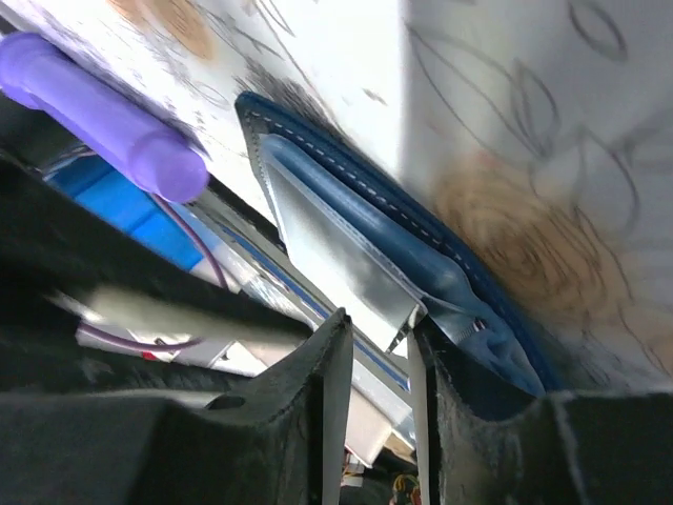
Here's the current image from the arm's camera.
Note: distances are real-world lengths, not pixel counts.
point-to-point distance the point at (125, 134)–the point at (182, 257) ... 21 in
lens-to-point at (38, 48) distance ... 12 in
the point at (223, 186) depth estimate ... 10 in
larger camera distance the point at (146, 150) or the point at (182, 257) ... The point at (182, 257)
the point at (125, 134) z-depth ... 9 in
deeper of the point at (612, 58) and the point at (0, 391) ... The point at (0, 391)
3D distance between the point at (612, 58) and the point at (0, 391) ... 5 in
